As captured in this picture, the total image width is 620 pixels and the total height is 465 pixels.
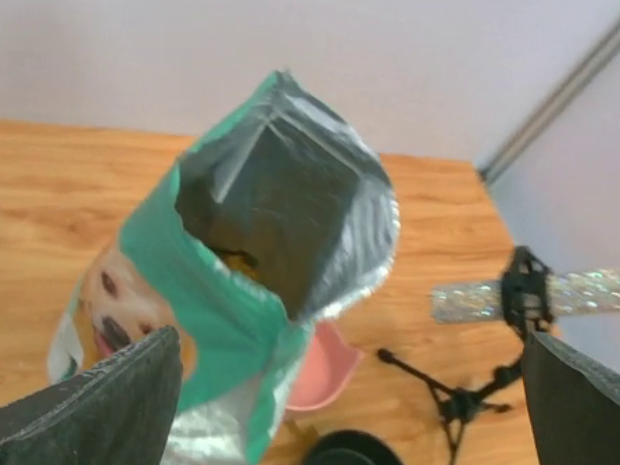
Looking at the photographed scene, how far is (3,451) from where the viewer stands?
7.6cm

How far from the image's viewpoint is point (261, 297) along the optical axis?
257 mm

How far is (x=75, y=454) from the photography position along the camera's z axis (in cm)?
9.3

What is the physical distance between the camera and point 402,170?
97.8cm

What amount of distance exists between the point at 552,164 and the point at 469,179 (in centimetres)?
14.1

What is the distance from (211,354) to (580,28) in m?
0.82

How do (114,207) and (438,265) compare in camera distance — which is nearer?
(114,207)

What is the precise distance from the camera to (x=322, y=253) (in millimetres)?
332

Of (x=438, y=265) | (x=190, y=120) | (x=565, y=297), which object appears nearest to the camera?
(x=565, y=297)

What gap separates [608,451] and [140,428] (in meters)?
0.09

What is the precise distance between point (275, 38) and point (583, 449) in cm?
69.5

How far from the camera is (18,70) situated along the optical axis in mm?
677

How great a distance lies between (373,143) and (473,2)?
0.855 ft

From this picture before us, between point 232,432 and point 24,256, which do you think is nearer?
point 232,432

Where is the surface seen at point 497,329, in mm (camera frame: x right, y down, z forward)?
(275, 142, 851)

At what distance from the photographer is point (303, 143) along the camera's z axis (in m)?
0.34

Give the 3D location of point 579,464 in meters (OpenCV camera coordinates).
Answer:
(0.051, 0.043, 0.106)

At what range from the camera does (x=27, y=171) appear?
2.263 feet

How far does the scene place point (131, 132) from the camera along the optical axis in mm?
787

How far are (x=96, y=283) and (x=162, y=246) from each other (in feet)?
0.30

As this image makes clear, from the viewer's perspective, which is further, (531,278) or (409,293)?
(409,293)

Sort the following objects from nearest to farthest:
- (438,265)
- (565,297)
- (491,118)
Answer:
(565,297) < (438,265) < (491,118)

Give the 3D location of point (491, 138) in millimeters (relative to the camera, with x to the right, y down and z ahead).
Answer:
(319, -165, 1040)
